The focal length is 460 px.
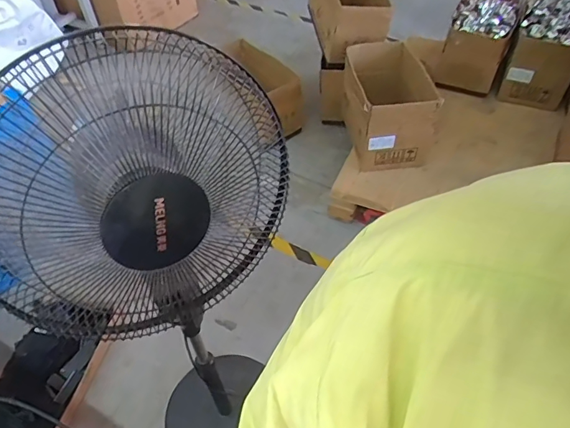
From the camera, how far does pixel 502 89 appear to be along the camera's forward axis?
185.8cm

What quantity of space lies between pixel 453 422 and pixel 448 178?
1.453 metres

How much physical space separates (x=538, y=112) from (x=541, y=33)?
319mm

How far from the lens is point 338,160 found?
1.749 m

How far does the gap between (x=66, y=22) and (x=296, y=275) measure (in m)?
1.788

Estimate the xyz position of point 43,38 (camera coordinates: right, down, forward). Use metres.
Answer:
(-1.048, -0.761, 1.983)

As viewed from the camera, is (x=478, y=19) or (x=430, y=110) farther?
(x=478, y=19)

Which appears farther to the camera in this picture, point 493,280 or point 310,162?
point 310,162

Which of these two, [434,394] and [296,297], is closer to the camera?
[434,394]

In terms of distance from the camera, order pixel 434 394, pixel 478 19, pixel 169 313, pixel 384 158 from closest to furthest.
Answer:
pixel 434 394 → pixel 169 313 → pixel 384 158 → pixel 478 19

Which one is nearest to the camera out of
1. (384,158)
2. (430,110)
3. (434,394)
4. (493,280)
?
(493,280)

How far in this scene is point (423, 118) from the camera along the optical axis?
1.417m

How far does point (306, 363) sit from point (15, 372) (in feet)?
3.885

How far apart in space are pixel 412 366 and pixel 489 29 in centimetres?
204.7

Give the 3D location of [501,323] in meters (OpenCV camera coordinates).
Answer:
(0.086, 0.043, 0.181)

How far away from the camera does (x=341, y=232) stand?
156.2cm

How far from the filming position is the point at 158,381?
127.3 cm

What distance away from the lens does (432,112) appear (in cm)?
141.5

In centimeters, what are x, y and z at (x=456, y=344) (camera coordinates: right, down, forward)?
(7.3, 5.5, 19.3)

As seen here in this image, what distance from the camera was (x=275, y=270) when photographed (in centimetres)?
145.5

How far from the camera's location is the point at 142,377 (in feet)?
4.131

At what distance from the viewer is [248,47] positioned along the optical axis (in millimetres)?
1715

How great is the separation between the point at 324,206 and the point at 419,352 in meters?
1.367
